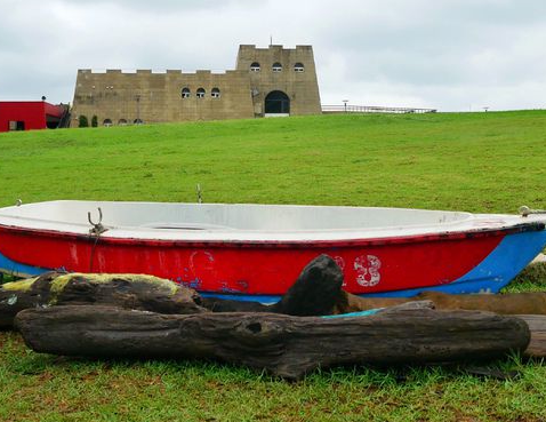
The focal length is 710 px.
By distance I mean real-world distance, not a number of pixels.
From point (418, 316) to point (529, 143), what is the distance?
633 inches

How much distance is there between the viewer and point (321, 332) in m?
4.74

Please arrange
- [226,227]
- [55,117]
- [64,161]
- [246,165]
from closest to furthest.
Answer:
[226,227]
[246,165]
[64,161]
[55,117]

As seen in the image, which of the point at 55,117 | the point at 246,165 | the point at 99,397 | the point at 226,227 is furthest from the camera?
the point at 55,117

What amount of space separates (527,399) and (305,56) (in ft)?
174

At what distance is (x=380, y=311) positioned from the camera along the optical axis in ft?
15.8

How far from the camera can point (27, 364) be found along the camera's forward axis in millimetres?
5481

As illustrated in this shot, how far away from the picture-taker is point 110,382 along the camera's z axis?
496 centimetres

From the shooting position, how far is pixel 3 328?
255 inches

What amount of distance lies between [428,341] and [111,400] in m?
2.01

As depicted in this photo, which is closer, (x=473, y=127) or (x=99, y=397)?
(x=99, y=397)

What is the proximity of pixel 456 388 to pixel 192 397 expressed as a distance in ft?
5.33

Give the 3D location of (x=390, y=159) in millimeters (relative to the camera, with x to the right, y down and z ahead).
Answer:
(3037, -1340, 18133)

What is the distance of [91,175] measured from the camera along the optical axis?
18348mm

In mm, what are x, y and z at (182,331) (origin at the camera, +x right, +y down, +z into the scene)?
(-612, 808, 5072)

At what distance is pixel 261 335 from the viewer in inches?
187

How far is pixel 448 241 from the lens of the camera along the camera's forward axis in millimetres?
5644

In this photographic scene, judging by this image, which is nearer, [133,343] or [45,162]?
[133,343]

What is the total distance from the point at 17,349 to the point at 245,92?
48.6 m

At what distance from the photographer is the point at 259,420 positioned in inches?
165

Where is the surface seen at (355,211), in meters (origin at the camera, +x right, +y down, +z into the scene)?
(0.91, -0.01, 7.73)

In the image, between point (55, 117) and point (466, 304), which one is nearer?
point (466, 304)

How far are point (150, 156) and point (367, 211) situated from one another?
1532 cm
